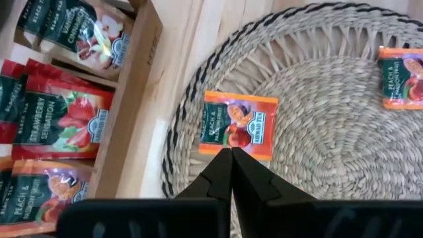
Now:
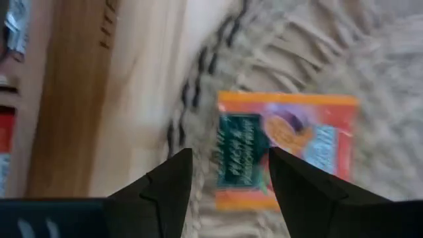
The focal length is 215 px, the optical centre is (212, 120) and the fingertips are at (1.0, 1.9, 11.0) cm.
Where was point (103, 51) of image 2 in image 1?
[147, 66]
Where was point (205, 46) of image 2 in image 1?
[200, 67]
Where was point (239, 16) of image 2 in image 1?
[219, 53]
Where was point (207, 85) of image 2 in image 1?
[199, 87]
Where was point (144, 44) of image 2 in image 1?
[168, 64]
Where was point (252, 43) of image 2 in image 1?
[224, 67]
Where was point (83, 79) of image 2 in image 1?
[138, 80]
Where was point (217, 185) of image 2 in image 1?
[200, 141]
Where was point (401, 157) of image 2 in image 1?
[302, 134]
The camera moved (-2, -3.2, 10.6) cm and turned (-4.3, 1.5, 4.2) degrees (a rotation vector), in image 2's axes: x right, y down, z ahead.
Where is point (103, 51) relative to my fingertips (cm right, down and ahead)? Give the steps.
Match in image 1: (147, 66)
Lens distortion: small
With the camera's turn undone = (147, 66) rotated by (4.3, -1.5, -4.2) degrees = (135, 53)
Parallax in x = 135 - 103 = 32 px
Pixels from centre = 135 - 212 = -77 px
Depth = (focal length · move right - pixels from centre · move ahead) / parallax = (215 · (-2) - (-77) · 10.6) / 32 = (-430 - (-816.2)) / 32 = 386.2 / 32 = 12.1 cm
Right of the camera = (x - centre x) · depth / focal length = (103 - 212) · 12.1 / 215 = -6.1 cm
Down from the camera = (y - centre y) · depth / focal length = (51 - 120) · 12.1 / 215 = -3.9 cm
From the fingertips = (right, down, depth) - fingertips = (-6.1, -3.9, 12.1) - (1.0, 1.9, 11.0) = (-7.1, -5.8, 1.1) cm
Between the fingers? no
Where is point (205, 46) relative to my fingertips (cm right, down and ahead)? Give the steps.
Match in image 1: (200, 67)
Lens distortion: small
With the camera's turn undone = (200, 67) rotated by (4.3, -1.5, -4.2) degrees = (189, 51)
Parallax in x = 189 - 205 = -16 px
Pixels from centre = 189 - 212 = -23 px
Depth = (focal length · move right - pixels from centre · move ahead) / parallax = (215 · (-2) - (-23) · 10.6) / (-16) = (-430 - (-243.8)) / (-16) = -186.2 / (-16) = 11.6 cm
Right of the camera = (x - centre x) · depth / focal length = (205 - 212) · 11.6 / 215 = -0.4 cm
Down from the camera = (y - centre y) · depth / focal length = (46 - 120) · 11.6 / 215 = -4.0 cm
From the fingertips = (right, down, depth) - fingertips = (-0.4, -4.0, 11.6) - (1.0, 1.9, 11.0) = (-1.4, -5.9, 0.6) cm
Between the fingers? no
